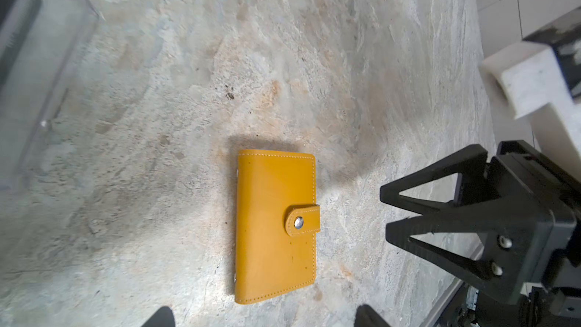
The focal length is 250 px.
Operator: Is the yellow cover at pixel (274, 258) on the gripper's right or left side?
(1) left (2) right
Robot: 2
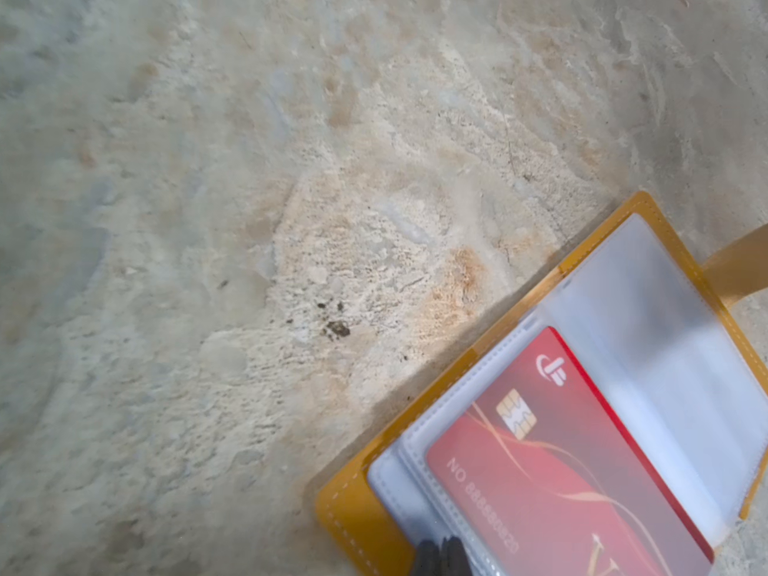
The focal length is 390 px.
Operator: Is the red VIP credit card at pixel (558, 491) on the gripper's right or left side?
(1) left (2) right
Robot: 2
